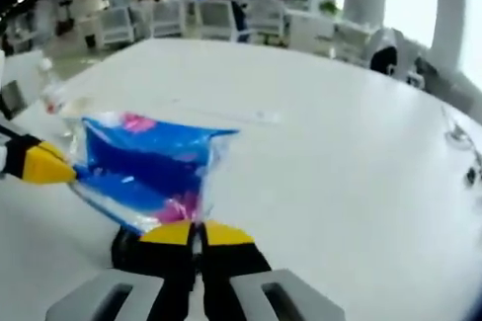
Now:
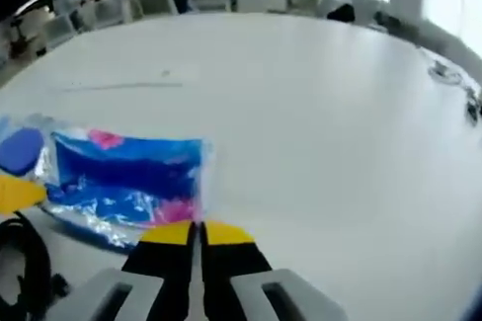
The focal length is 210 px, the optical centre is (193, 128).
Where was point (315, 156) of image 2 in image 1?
[350, 192]
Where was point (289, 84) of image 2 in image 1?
[341, 141]
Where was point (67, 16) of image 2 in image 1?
[125, 10]
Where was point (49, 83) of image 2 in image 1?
[146, 92]
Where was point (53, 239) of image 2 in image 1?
hidden
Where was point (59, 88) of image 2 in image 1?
[162, 101]
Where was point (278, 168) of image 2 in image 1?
[331, 195]
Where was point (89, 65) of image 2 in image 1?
[184, 85]
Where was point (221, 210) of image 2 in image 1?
[305, 213]
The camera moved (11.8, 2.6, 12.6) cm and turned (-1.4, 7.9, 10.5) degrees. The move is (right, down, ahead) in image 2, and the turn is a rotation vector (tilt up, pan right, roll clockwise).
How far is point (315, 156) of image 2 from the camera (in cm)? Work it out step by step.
In image 1: (350, 192)
Lens distortion: too large to triangulate
Depth ≈ 16.5 cm
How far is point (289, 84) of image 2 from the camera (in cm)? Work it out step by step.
In image 1: (341, 141)
Lens distortion: too large to triangulate
Depth ≈ 26.0 cm
